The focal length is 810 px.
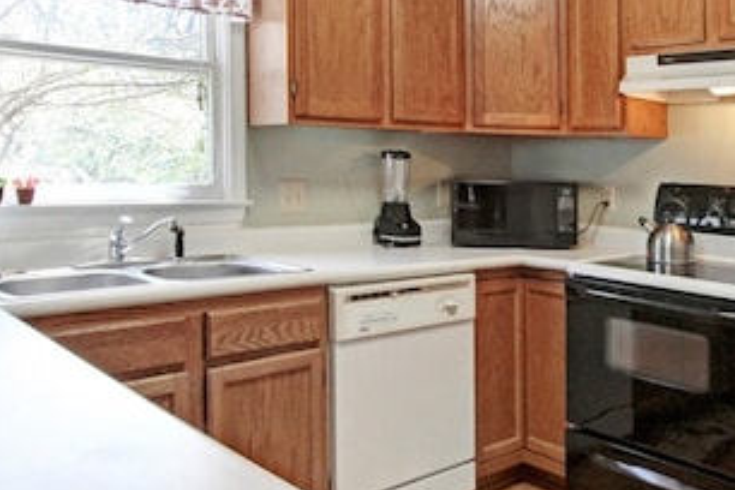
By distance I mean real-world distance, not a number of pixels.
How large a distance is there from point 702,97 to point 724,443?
1.28 m

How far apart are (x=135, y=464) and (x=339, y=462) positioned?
173 centimetres

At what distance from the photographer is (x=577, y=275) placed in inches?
104

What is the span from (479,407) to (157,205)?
4.26 feet

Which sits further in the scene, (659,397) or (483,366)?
(483,366)

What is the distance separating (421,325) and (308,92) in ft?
2.88

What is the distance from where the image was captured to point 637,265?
2729 millimetres

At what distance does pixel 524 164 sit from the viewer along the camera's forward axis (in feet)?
12.2

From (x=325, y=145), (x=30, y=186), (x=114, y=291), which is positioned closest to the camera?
(x=114, y=291)

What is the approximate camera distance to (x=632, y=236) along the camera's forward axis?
3170 mm

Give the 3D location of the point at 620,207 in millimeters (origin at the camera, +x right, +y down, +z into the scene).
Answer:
(1057, -155, 3265)

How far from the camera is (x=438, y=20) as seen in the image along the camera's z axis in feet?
10.2

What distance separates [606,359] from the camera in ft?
8.42

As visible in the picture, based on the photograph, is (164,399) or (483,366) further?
(483,366)

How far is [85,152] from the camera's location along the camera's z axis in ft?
9.16

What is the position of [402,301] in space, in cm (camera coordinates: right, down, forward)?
(12, 18, 263)

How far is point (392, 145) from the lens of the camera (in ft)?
11.1

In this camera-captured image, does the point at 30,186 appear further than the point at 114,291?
Yes

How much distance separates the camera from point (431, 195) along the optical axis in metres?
3.51

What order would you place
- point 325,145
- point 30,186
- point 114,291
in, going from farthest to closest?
point 325,145 → point 30,186 → point 114,291

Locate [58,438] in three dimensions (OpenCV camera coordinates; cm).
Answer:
(-34, 22, 99)

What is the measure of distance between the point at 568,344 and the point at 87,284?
1522 millimetres

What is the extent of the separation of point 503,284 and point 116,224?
1311 mm
